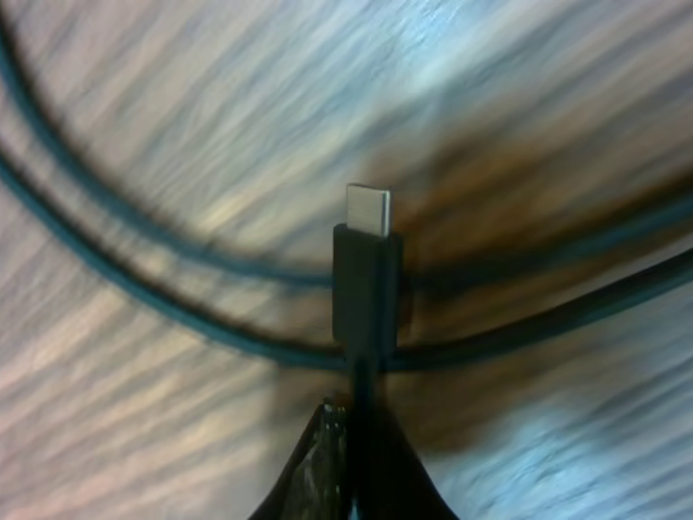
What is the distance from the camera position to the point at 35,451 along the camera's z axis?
127mm

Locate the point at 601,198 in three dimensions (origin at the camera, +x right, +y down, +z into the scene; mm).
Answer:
(44, -11, 79)

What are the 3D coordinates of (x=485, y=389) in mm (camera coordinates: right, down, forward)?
(28, 26, 92)

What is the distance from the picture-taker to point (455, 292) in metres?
0.089

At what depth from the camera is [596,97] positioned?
7.6cm

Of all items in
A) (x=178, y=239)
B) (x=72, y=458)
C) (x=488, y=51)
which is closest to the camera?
(x=488, y=51)

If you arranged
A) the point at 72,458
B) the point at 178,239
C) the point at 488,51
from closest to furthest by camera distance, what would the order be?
the point at 488,51, the point at 178,239, the point at 72,458

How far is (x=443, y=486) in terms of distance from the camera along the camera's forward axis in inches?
3.93

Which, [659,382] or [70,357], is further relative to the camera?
[70,357]

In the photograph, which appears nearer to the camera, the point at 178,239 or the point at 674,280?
the point at 674,280

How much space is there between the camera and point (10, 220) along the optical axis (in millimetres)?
111

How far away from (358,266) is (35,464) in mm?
109

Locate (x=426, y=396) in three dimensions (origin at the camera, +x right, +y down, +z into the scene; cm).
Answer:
(1.7, 2.8, 9.6)

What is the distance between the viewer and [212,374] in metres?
0.107

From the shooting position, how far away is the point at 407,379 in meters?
0.096

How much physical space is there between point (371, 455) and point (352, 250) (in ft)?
0.112

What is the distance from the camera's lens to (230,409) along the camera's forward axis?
10.8cm

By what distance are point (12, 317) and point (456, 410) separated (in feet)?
0.355

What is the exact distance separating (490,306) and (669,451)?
0.145ft

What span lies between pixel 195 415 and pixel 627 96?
0.110 meters

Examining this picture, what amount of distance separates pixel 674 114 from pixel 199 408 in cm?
11.1

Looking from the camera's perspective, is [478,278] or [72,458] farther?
[72,458]

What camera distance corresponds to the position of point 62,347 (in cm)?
11.6
